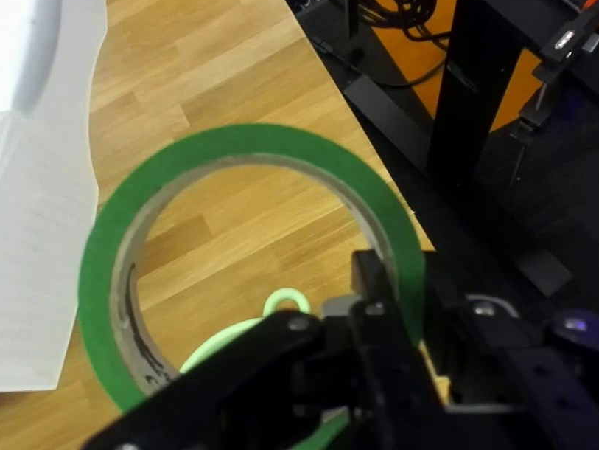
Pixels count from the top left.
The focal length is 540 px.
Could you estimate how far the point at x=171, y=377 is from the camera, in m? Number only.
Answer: 0.166
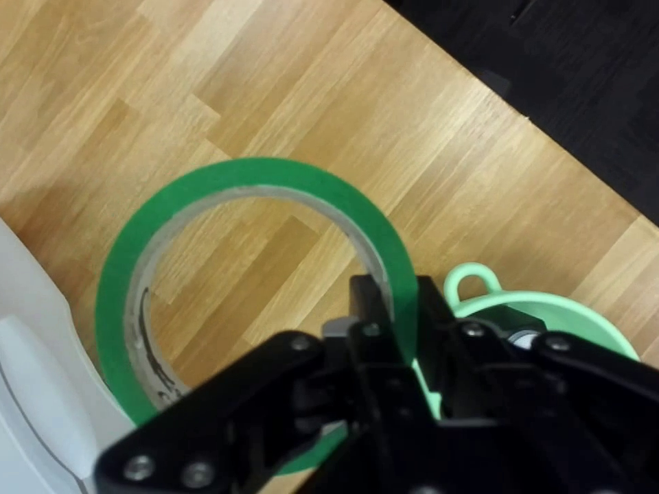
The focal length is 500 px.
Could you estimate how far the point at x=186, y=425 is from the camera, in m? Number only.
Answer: 0.091
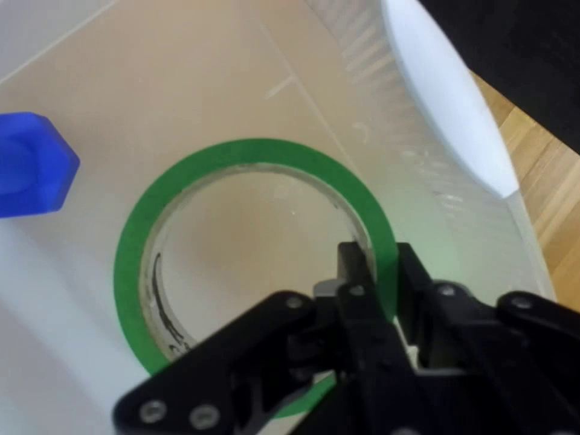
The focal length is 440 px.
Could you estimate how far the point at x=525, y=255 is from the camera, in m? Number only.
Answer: 0.170
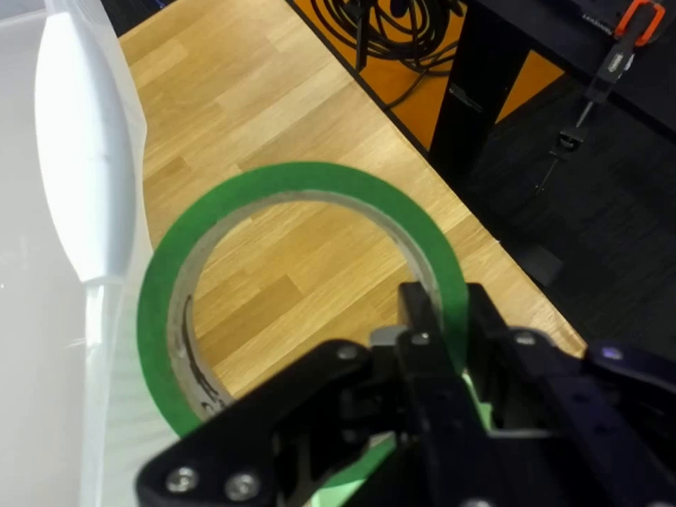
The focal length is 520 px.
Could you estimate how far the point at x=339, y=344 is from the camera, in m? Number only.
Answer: 0.122
